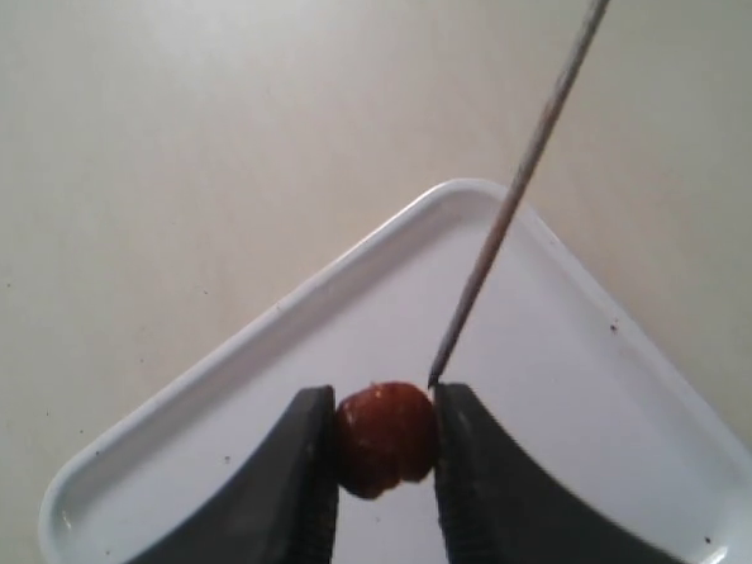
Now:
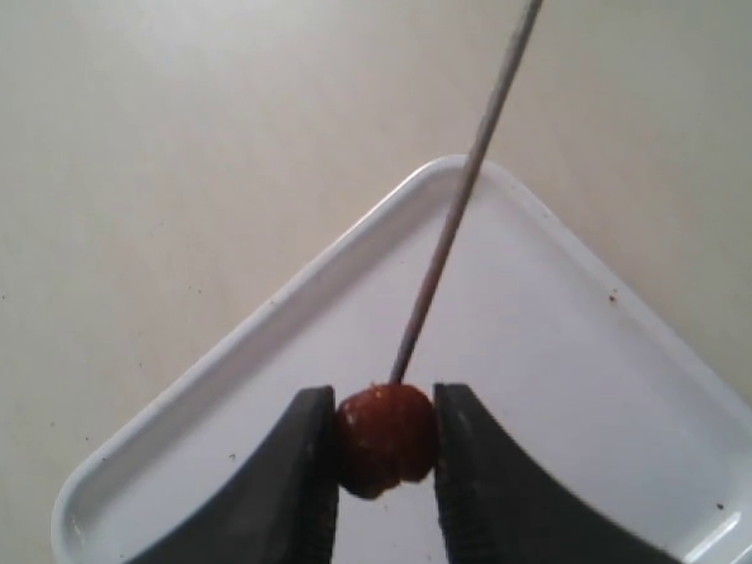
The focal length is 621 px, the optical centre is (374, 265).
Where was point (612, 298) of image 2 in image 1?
[613, 327]
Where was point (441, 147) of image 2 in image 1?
[455, 169]
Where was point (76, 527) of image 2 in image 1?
[66, 521]
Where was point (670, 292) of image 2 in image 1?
[670, 325]
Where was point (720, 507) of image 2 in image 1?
[708, 541]
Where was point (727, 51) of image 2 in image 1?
[737, 97]
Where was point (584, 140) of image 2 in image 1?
[595, 172]
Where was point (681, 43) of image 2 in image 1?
[694, 87]
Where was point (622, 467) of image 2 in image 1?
[614, 494]
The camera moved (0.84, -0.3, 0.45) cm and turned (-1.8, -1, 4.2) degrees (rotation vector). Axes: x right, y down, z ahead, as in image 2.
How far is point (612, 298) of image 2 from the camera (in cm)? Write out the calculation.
Same point in image 1: (613, 327)
Lens distortion: small
Corrected for the turn = (613, 327) rotated by (1.8, 1, -4.2) degrees = (628, 290)
Disparity in x = 628 − 612 = 16 px
Pixels from centre = 628 − 374 = 254 px
Depth = (focal length × move right − pixels from centre × move ahead) ÷ disparity = (621 × 0.84 − 254 × 0.45) ÷ 16 = (521.64 − 114.3) ÷ 16 = 407.34 ÷ 16 = 25.5 cm
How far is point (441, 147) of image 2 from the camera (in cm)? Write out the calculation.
Same point in image 1: (455, 169)
Lens distortion: small
Corrected for the turn = (455, 169) rotated by (1.8, 1, -4.2) degrees = (458, 143)
Disparity in x = 458 − 441 = 17 px
Pixels from centre = 458 − 374 = 84 px
Depth = (focal length × move right − pixels from centre × move ahead) ÷ disparity = (621 × 0.84 − 84 × 0.45) ÷ 17 = (521.64 − 37.8) ÷ 17 = 483.84 ÷ 17 = 28.5 cm
